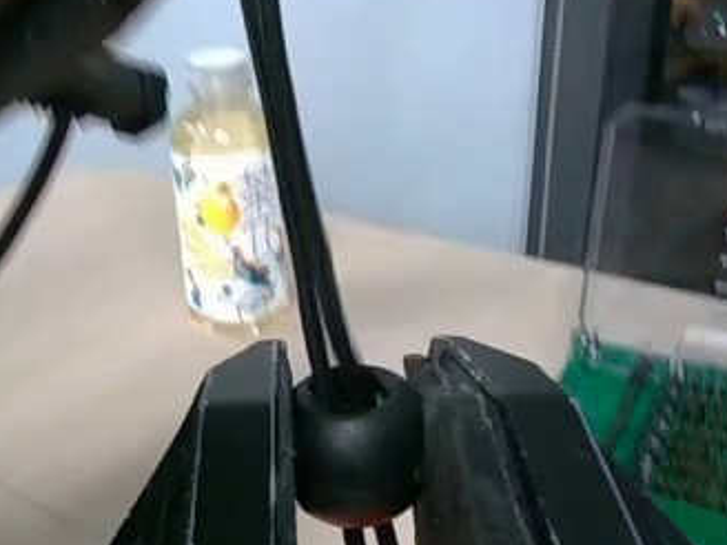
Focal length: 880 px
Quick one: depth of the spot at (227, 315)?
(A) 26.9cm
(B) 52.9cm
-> B
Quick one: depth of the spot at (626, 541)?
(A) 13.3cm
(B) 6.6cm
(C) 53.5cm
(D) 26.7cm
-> B
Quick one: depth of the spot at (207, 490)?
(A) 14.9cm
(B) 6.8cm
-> B
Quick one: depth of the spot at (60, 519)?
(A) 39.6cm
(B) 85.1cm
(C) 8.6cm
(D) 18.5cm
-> A
